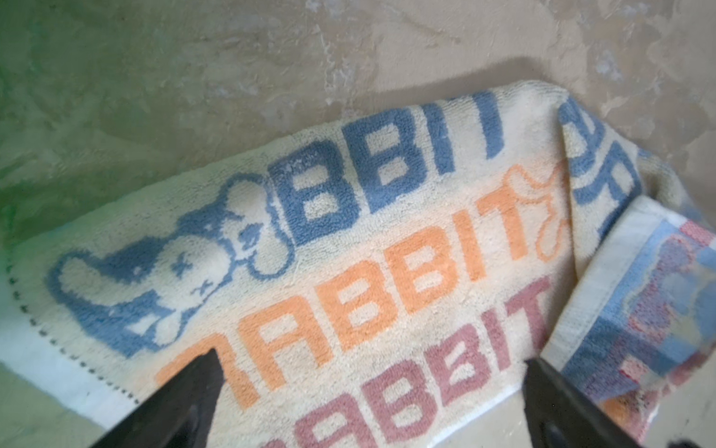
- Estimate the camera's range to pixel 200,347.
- Roughly 6.4 in
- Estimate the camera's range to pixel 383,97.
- Roughly 6.1 in
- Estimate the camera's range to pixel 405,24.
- Roughly 5.9 in
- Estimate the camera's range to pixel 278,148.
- Roughly 5.7 in
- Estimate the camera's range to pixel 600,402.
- Roughly 7.4 in
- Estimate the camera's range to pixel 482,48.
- Roughly 6.3 in
